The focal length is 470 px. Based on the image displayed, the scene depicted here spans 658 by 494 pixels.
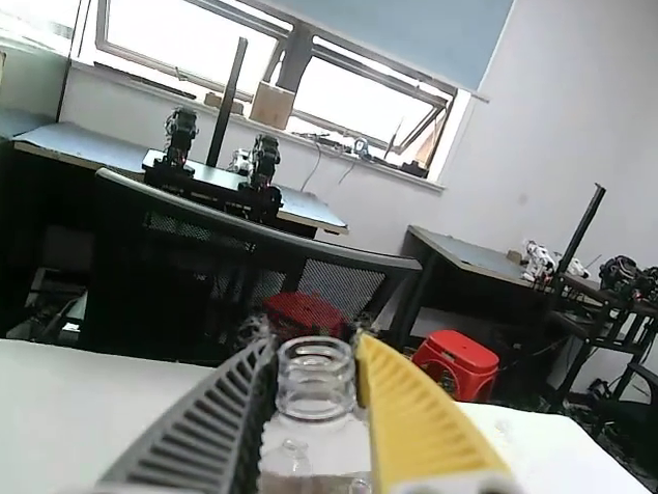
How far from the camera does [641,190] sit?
273.4 cm

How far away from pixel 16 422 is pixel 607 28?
9.548ft

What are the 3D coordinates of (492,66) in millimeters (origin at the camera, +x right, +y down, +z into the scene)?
(806, -886, 2342)

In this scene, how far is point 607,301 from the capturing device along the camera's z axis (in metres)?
1.999

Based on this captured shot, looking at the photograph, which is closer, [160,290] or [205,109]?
[160,290]

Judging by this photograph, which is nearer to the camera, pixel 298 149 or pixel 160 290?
pixel 160 290

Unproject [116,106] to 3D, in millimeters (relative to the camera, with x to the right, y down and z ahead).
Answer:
(-888, -587, 1952)

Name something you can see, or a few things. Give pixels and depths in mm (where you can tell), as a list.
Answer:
- dark chair [256,268]
- red stool [456,362]: 1852 mm
- held bottle [315,381]

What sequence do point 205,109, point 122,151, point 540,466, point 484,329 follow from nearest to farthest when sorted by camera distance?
point 540,466
point 122,151
point 205,109
point 484,329

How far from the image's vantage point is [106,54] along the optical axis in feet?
6.337

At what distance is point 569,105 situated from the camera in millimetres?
2510

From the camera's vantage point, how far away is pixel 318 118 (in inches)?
89.37

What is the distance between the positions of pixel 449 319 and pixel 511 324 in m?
0.349

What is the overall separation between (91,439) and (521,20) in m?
2.525

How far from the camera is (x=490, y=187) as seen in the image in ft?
8.423

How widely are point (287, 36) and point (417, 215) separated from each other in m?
1.096

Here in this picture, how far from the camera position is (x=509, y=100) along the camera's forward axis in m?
2.421

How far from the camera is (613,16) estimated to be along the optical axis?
2400 mm
